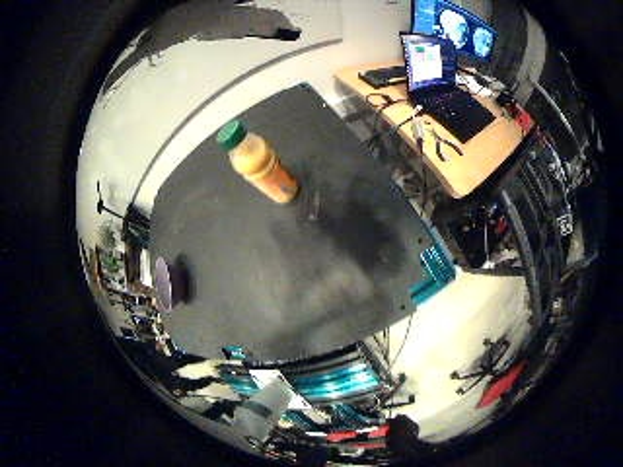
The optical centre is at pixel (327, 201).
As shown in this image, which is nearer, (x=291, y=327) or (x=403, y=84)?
(x=291, y=327)

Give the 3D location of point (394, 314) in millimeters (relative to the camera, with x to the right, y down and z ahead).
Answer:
(100, 206, 216)

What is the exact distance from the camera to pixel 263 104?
1.767 feet

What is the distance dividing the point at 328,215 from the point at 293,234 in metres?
0.085

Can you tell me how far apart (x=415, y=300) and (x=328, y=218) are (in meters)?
0.237

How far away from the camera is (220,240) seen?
31.7 centimetres

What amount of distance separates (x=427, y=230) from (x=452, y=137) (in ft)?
1.057

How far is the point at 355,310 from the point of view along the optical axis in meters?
0.229

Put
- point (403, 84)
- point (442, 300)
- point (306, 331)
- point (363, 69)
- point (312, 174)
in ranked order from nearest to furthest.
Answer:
point (306, 331), point (312, 174), point (403, 84), point (363, 69), point (442, 300)

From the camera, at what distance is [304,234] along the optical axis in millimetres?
297

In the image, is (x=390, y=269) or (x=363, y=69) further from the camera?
(x=363, y=69)

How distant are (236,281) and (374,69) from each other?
3.175ft

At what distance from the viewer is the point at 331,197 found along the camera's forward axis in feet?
1.051

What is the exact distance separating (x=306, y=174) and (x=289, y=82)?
0.560m

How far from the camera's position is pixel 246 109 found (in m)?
0.552

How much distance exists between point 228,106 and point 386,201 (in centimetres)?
78.2

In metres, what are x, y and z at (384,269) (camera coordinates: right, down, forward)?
(0.083, 0.127, 0.251)

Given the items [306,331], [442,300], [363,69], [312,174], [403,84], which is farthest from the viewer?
[442,300]

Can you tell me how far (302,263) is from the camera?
0.900ft

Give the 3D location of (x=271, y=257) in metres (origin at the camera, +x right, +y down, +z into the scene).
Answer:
(-0.143, 0.123, 0.286)

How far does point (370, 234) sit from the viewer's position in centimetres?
27.9

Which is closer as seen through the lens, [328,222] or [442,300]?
[328,222]

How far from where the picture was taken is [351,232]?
0.938 ft
